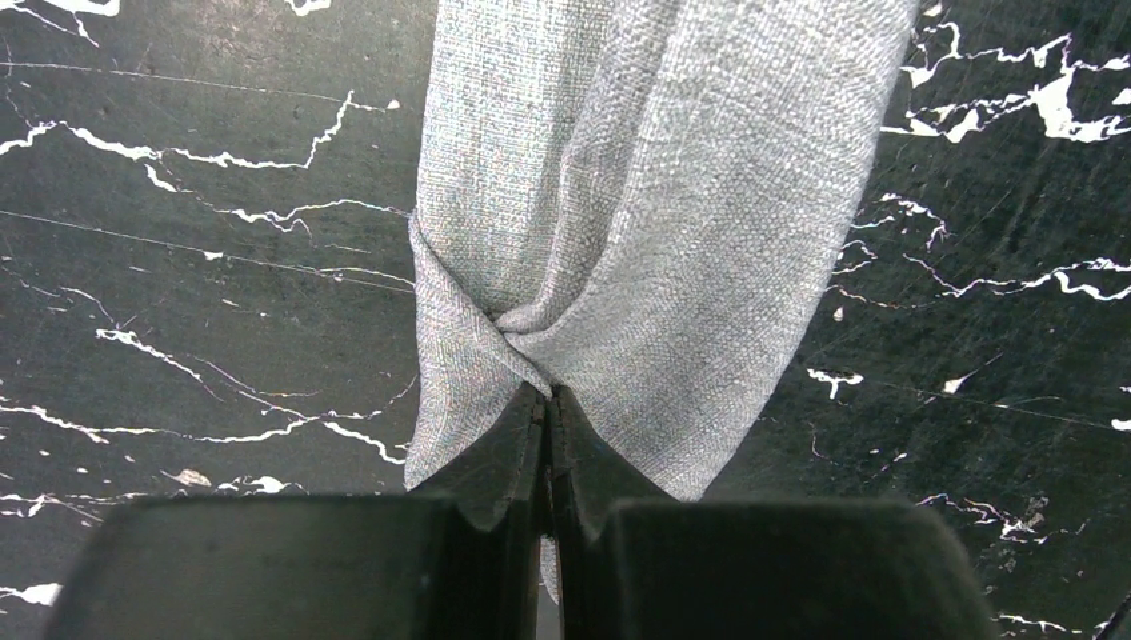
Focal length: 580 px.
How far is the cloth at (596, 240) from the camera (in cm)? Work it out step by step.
True span ~ 9.8 cm
Endpoints: (410, 233), (838, 251)
Apparent span = sqrt((838 - 410)**2 + (251 - 233)**2) = 428 px
Distance from the camera = focal length * true span / apparent span = 580 * 9.8 / 428 = 13.3 cm
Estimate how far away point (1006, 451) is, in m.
0.170
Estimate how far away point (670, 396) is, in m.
0.148
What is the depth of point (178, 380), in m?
0.154
